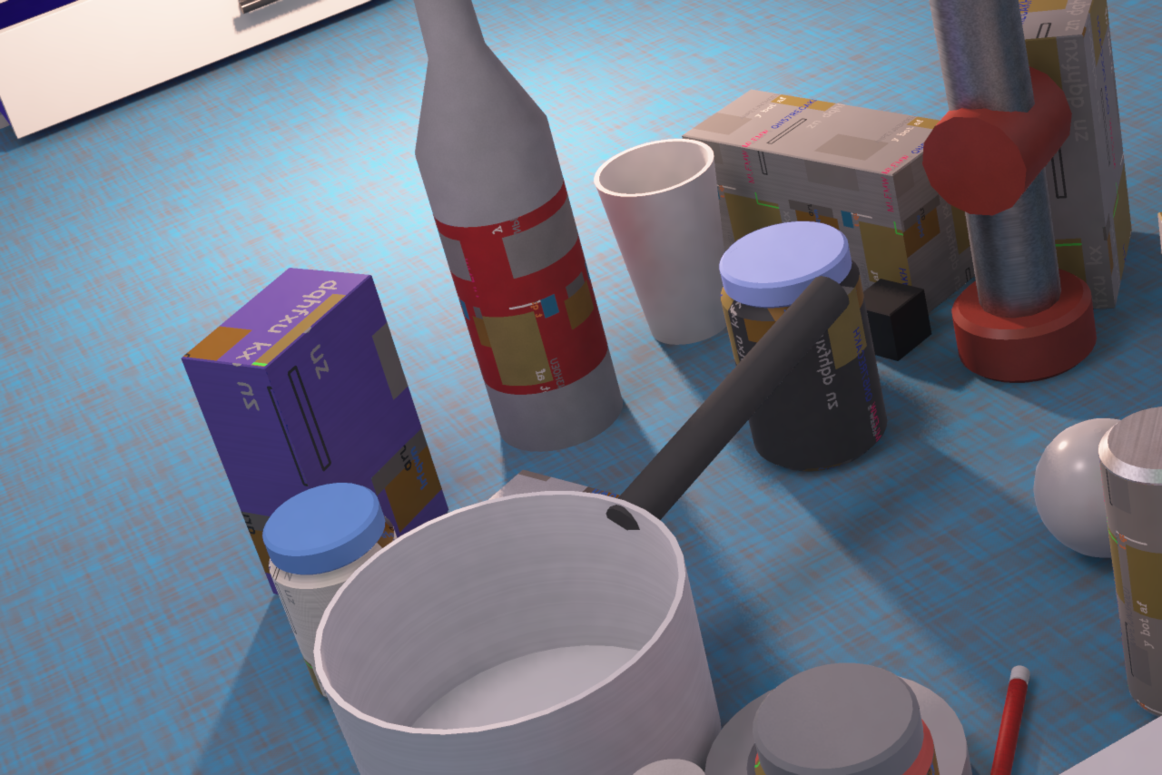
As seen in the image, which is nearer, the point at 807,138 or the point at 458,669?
the point at 458,669

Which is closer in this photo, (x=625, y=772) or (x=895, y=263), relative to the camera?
(x=625, y=772)

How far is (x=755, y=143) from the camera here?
4.047 feet

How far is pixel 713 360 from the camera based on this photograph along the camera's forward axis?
1224 millimetres

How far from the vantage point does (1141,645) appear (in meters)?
0.86

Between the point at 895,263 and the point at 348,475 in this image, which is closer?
the point at 348,475

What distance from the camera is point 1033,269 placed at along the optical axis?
3.616 ft

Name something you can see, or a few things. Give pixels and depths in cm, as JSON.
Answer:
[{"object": "pot", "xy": [547, 614], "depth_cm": 100.4}, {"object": "jar", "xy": [832, 373], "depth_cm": 106.2}]

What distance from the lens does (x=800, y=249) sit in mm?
1063

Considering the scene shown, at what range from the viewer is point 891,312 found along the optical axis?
115.9 centimetres

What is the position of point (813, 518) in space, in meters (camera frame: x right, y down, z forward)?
(0.122, 0.069, 1.063)

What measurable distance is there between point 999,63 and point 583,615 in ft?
1.16

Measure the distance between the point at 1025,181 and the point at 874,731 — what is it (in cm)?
42.6

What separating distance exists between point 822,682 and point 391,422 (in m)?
0.41

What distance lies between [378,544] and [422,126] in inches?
9.71

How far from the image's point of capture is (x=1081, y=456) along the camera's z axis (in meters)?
0.95

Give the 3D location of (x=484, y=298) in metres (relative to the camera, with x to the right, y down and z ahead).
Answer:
(-0.054, -0.050, 1.133)

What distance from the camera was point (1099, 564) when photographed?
3.202 feet
